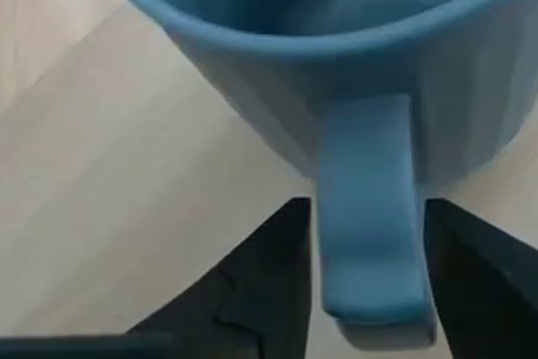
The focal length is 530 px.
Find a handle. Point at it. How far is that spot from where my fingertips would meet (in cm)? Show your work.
Where the fingertips would meet: pixel (382, 219), depth ~ 10.9 cm
Handle: pixel (377, 302), depth ~ 7.0 cm
Ahead = object depth - fingertip depth = 7.0 - 10.9 = -3.9 cm
Right of the fingertips ~ -0.4 cm
Down from the fingertips ~ 0.5 cm
Distance = sqrt(ahead**2 + right**2 + down**2) = sqrt((-3.9)**2 + (-0.4)**2 + 0.5**2) = 4.0 cm
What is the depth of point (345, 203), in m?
0.074
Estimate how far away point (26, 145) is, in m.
0.187
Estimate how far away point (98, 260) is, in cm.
16.4
